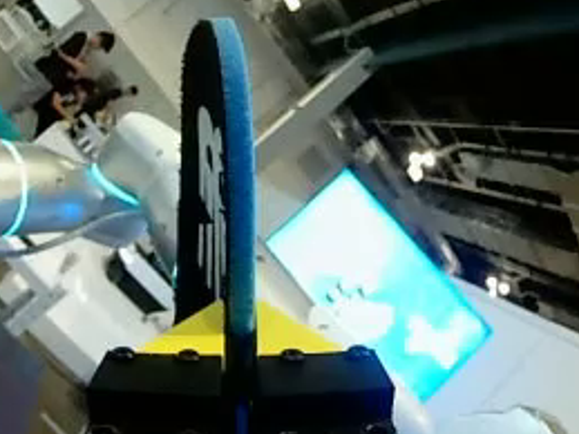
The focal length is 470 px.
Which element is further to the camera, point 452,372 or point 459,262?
point 459,262

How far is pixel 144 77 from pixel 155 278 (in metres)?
4.485

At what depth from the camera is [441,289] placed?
195.5cm

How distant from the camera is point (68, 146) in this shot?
3.462 m

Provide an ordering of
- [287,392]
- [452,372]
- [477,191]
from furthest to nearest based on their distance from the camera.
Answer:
1. [477,191]
2. [452,372]
3. [287,392]

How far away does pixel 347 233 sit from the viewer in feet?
6.500

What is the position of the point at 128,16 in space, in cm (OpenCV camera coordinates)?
(-286.4, -349.5, 751.4)

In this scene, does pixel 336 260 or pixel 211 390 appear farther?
pixel 336 260

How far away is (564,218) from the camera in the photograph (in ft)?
20.717

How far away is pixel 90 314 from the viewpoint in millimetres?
2949

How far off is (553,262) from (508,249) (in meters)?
0.931

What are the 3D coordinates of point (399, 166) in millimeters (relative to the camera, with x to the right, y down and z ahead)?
(2155, -937, 9110)

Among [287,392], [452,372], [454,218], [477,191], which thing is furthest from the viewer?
[454,218]

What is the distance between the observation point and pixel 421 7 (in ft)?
19.717

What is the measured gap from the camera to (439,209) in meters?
8.905

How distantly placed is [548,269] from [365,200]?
6.782 metres

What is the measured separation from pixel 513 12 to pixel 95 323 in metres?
5.174

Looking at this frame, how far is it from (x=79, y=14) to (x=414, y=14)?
5.323 m

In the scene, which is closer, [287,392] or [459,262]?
[287,392]

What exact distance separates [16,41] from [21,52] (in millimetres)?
192

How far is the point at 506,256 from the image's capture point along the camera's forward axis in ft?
26.080

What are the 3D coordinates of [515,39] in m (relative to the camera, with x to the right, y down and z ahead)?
(2.667, -1.915, 4.759)

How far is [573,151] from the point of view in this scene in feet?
17.723
